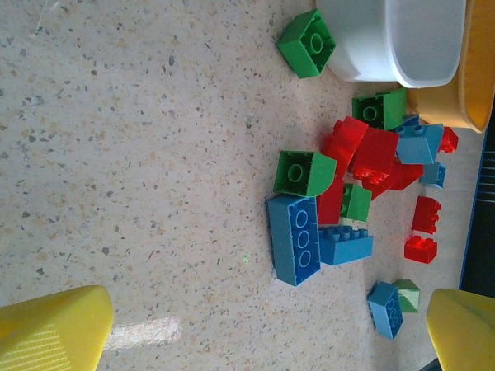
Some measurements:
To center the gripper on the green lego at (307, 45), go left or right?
right
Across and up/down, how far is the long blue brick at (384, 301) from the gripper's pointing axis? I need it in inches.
right 5 inches, down 8 inches
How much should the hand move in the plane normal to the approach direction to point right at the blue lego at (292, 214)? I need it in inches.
right 1 inch, down 2 inches
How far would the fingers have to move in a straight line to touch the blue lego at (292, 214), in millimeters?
138 millimeters
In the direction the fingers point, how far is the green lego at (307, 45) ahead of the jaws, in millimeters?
172 millimeters
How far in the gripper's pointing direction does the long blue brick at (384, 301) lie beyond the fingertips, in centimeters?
19 centimeters
